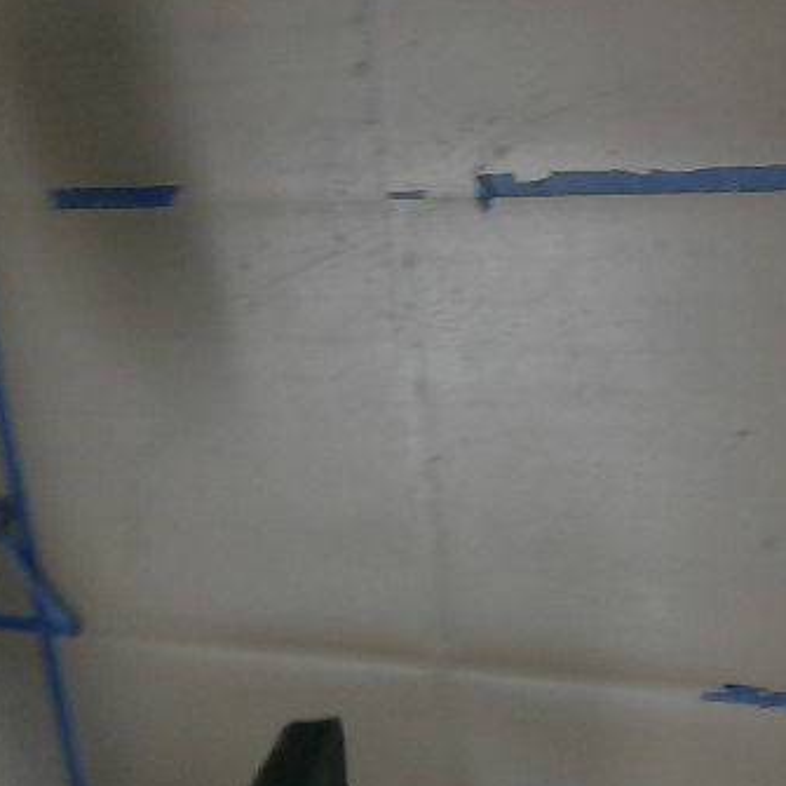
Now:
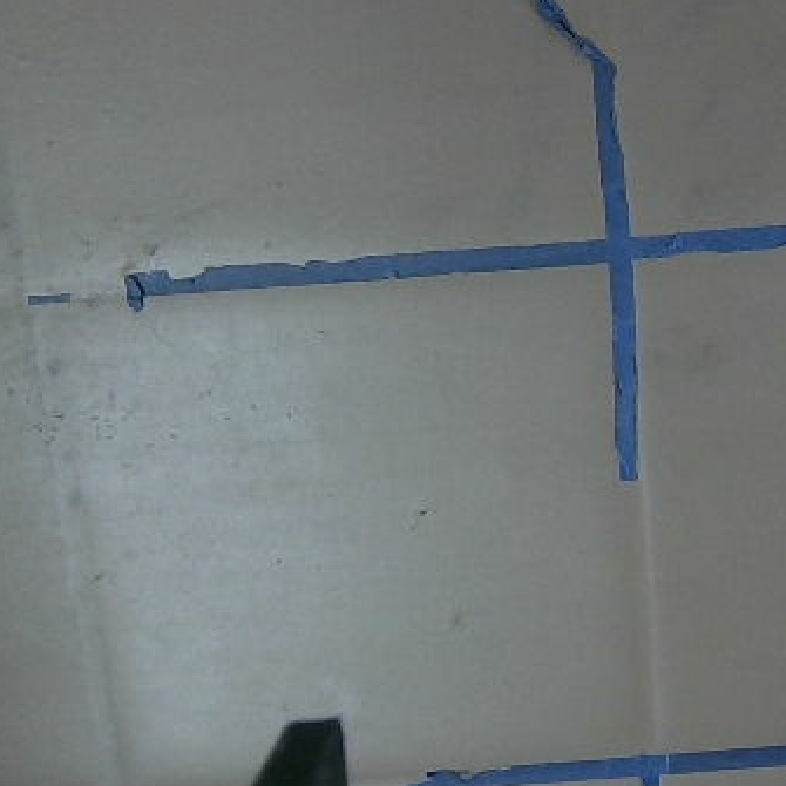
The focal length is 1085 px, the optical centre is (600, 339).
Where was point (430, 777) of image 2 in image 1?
[727, 689]
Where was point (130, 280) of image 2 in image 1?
[479, 181]
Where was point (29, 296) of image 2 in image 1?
[389, 192]
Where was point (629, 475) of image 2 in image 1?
out of view
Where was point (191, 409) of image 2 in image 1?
[528, 309]
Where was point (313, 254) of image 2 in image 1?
[656, 163]
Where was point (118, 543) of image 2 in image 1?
[455, 429]
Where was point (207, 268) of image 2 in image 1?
[553, 173]
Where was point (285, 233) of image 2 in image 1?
[629, 140]
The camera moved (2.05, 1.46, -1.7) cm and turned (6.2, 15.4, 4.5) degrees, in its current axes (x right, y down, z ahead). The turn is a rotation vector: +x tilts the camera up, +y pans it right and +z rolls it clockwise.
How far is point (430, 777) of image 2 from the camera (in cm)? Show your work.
Same point in image 1: (727, 689)
Lens distortion: small
Corrected for the turn = (727, 689) rotated by (-6.2, -15.4, -4.5) degrees = (466, 825)
Shift in y = 825 − 777 = 48 px
Pixels from centre = 825 − 339 = 486 px
Depth = (focal length × move down − pixels from centre × move ahead) / shift = (1085 × 1.46 − 486 × (-1.7)) / 48 = (1584.1 − (-826.2)) / 48 = 2410.3 / 48 = 50.2 cm
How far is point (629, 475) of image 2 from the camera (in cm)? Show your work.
Same point in image 1: out of view, so can't triangulate
Estimated depth ≈ 47.7 cm
